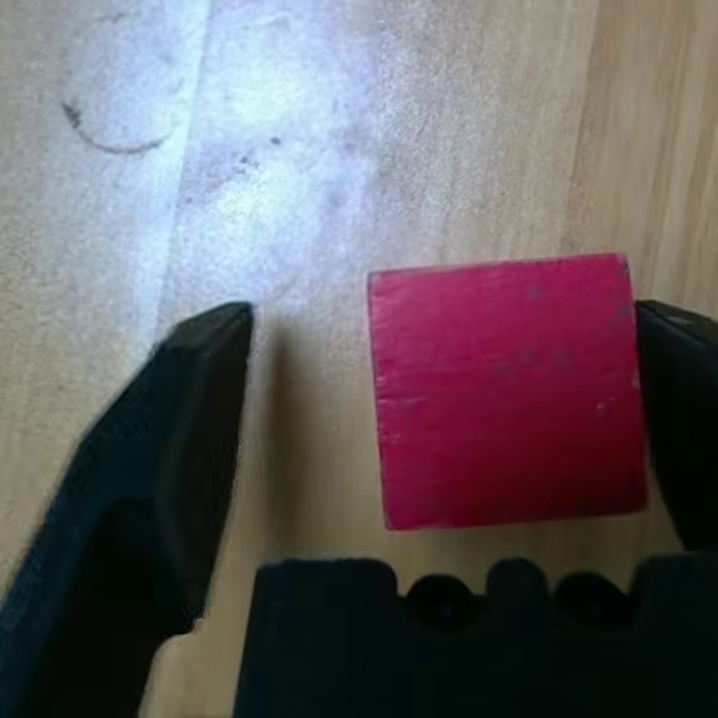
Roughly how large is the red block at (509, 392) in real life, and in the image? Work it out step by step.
Real span ≈ 3.9 cm
Edge pixels: (375, 403), (638, 382)
Apparent span = √((638 − 375)² + (403 − 382)²) = 264 px
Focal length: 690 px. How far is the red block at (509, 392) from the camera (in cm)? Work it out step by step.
Distance from the camera = focal length × real span ÷ apparent span = 690 × 3.9 ÷ 264 = 10.2 cm
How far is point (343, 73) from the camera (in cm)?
14.5
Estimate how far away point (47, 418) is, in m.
0.142
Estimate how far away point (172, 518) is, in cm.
8.2
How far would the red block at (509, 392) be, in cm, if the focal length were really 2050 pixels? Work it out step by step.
Distance from the camera = focal length × real span ÷ apparent span = 2050 × 3.9 ÷ 264 = 30.3 cm
